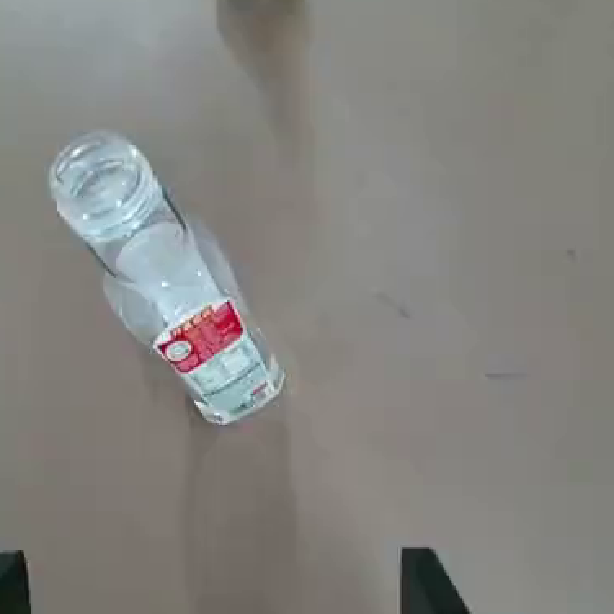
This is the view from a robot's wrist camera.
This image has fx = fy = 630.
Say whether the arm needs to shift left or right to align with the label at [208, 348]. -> Left
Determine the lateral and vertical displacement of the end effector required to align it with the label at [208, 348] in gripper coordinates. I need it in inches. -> 0.6 inches to the left; 1.0 inches up
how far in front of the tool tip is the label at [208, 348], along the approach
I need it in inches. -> 6.6 inches
